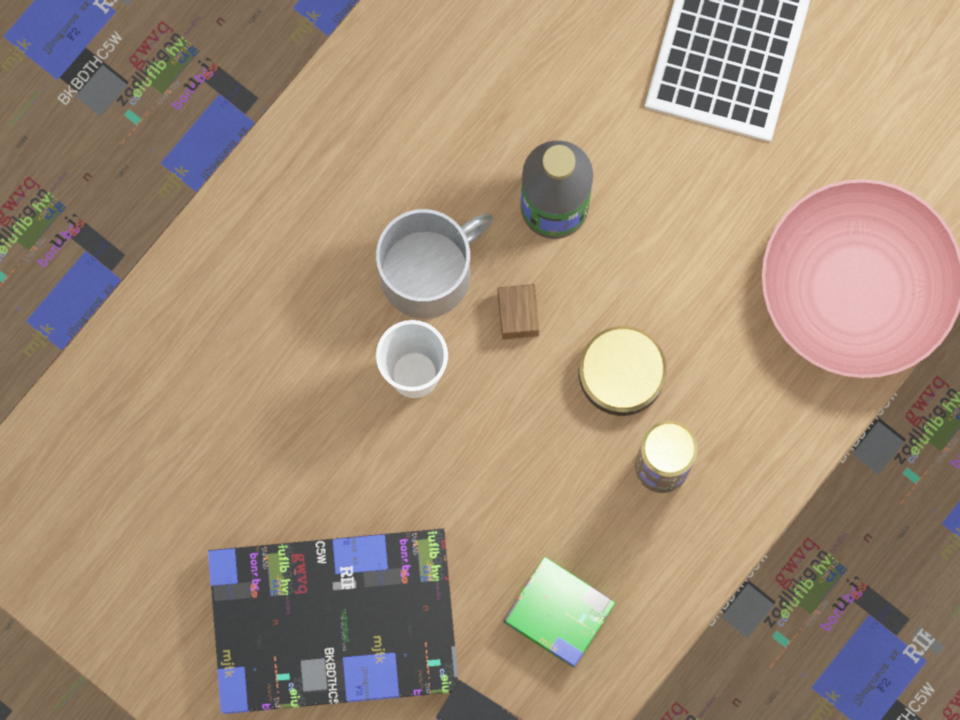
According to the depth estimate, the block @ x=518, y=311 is 3.06 metres from the camera.
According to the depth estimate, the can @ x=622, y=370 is 3.05 metres from the camera.
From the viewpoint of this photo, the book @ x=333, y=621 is 3.01 metres away.
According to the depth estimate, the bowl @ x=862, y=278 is 3.09 metres from the camera.
